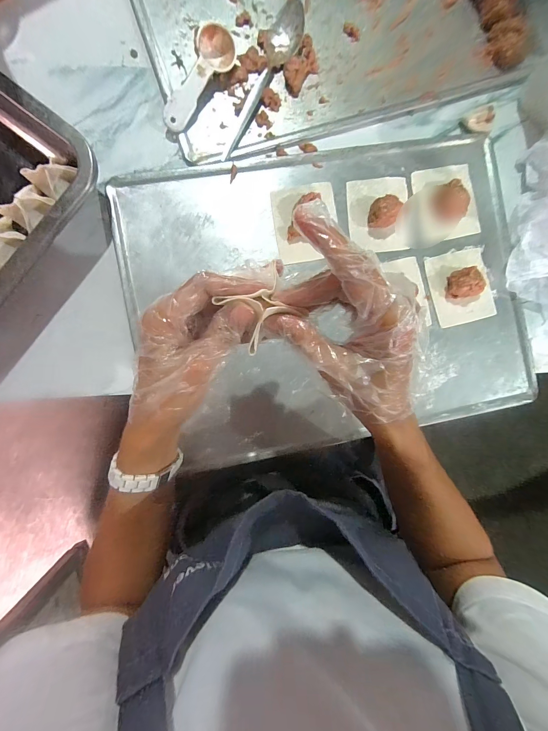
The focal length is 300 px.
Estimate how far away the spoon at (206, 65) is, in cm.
32.6
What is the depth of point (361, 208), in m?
0.335
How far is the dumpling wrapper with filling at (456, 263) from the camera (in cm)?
35.5
